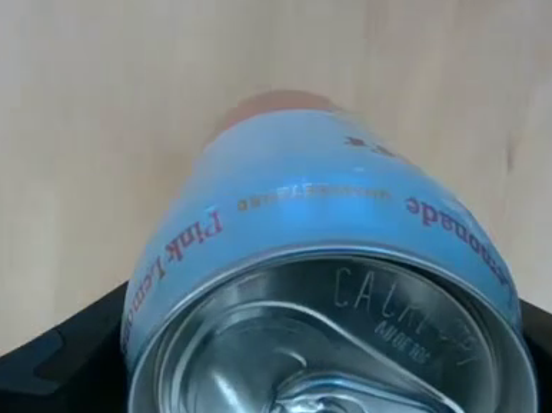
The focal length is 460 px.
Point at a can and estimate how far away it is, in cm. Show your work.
Pixel: (321, 340)
Endpoints: (133, 276), (511, 276)
Span in the image = 511 − 133 = 378 px
Real span ≈ 6.1 cm
Distance from the camera = focal length × real span / span in the image = 460 × 6.1 / 378 = 7.4 cm
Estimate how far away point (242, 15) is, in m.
0.233
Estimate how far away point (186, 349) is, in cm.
7.1
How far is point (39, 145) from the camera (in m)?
0.240
